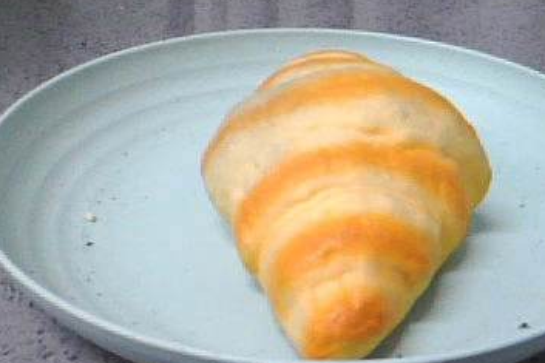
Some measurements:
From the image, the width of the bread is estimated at 7.4 cm.
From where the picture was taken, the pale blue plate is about 23.3 cm away.
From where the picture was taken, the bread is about 19.3 cm away.
